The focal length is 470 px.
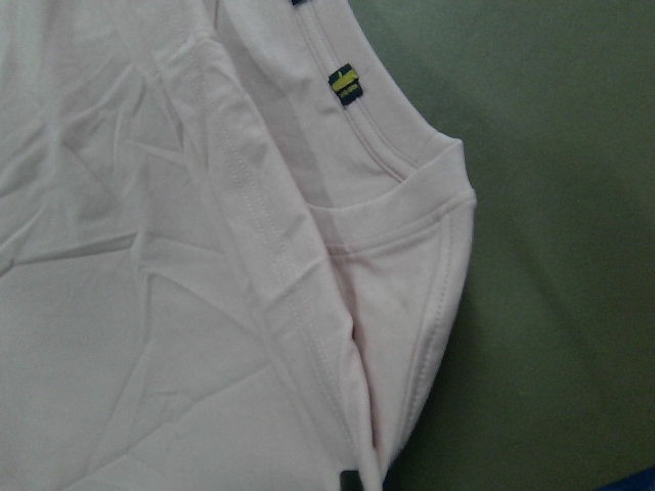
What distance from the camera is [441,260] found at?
0.202 meters

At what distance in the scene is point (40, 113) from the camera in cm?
24.0

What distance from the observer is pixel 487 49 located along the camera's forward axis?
20.7cm

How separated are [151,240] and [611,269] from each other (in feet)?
0.701

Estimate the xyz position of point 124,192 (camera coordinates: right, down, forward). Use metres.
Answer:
(-0.102, -0.026, 0.237)

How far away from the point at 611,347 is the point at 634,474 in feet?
0.187

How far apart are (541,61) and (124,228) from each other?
0.210 metres

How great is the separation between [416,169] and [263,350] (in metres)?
0.110

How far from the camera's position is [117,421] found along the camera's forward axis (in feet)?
0.794

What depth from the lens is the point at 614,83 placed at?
0.200m

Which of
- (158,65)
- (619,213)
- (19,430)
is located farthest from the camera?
(19,430)

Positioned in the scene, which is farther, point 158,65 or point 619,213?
point 158,65

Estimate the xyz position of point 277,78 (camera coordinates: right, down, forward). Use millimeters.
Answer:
(-24, -77, 221)

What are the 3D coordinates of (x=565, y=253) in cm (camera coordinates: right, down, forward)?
(10.3, 0.4, 20.6)

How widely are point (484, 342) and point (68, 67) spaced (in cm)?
24.3

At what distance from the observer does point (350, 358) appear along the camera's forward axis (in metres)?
0.198

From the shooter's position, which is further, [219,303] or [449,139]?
[219,303]

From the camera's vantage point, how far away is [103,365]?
24.6cm

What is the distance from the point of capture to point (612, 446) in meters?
0.207

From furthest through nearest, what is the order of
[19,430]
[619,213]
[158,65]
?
[19,430] > [158,65] > [619,213]

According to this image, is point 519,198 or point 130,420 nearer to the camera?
point 519,198

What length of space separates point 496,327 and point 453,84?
11.0 cm

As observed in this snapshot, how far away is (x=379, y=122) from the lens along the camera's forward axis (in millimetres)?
214
